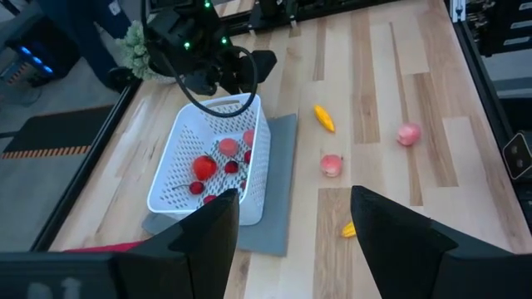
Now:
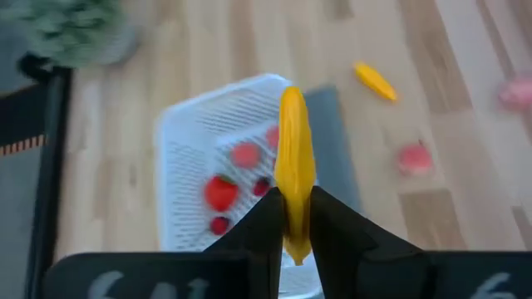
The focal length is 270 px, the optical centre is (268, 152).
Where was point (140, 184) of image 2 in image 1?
[154, 159]
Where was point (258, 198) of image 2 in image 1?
[226, 175]
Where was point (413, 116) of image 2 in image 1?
[342, 142]
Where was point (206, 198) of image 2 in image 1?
[193, 168]
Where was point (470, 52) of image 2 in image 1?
[387, 110]
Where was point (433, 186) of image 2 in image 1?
[342, 186]
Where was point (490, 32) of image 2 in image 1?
[401, 101]
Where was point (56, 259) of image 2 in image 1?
[77, 200]
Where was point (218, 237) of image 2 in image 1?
[192, 197]
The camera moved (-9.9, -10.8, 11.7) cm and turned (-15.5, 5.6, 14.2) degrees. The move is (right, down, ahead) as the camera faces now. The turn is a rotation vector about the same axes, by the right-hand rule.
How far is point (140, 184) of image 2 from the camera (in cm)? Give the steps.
Same point in image 1: (154, 159)
Lens distortion: small
With the camera's turn undone = (154, 159) rotated by (15.5, -5.6, -14.2) degrees = (116, 117)
Parallax in y = 117 - 184 = -67 px
Pixels from centre = 117 - 152 = -35 px
Depth = (focal length * move down - pixels from centre * move ahead) / parallax = (270 * (-10.8) - (-35) * 11.7) / (-67) = (-2916 - (-409.5)) / (-67) = -2506.5 / (-67) = 37.4 cm
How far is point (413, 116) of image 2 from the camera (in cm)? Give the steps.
Same point in image 1: (342, 142)
Lens distortion: small
With the camera's turn undone = (342, 142) rotated by (15.5, -5.6, -14.2) degrees = (304, 52)
Parallax in x = 304 - 413 = -109 px
Pixels from centre = 304 - 268 = 36 px
Depth = (focal length * move right - pixels from centre * move ahead) / parallax = (270 * (-9.9) - 36 * 11.7) / (-109) = (-2673 - 421.2) / (-109) = -3094.2 / (-109) = 28.4 cm
